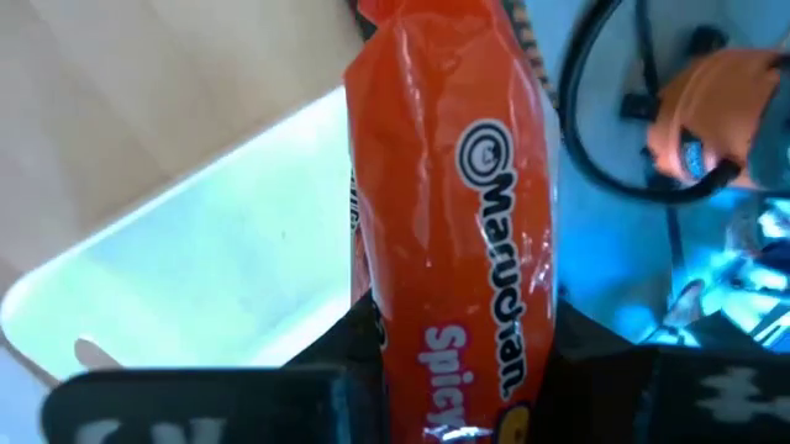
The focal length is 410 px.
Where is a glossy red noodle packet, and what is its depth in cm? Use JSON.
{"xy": [459, 211], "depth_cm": 6.2}
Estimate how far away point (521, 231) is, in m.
0.07
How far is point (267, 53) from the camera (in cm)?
22.9
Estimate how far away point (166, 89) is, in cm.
21.5
